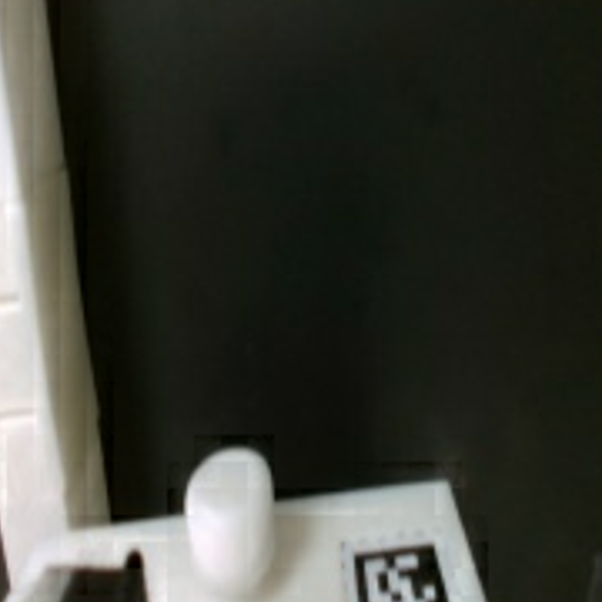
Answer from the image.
Prompt: If I'm looking through this camera, how far away is the spot at pixel <389, 309>?
1: 5.1 cm
2: 7.8 cm
3: 12.0 cm
4: 18.3 cm
Response: 4

Prompt: Does the camera see the spot at pixel <550, 429> at a greater distance than the spot at pixel <58, 362>?
1: No
2: Yes
Response: 2

Prompt: Can you estimate how far the spot at pixel <175, 326> is from the spot at pixel <550, 429>?
1: 22.0 cm
2: 13.8 cm
Response: 2

Prompt: Under 30 cm from the camera, the spot at pixel <416, 523>?
1: Yes
2: No
Response: 1

Prompt: Give the depth of the spot at pixel <496, 413> relative to the camera.
1: 8.9 cm
2: 19.0 cm
Response: 2

Prompt: The spot at pixel <466, 172>: less than 12 cm from camera?
1: Yes
2: No
Response: 2

Prompt: Can you tell how far the spot at pixel <175, 326> is from the camera?
1: 18.4 cm
2: 10.6 cm
Response: 1

Prompt: What's the length of the vector from the spot at pixel <58, 362> to the spot at pixel <466, 172>?
1: 13.3 cm
2: 7.4 cm
Response: 1

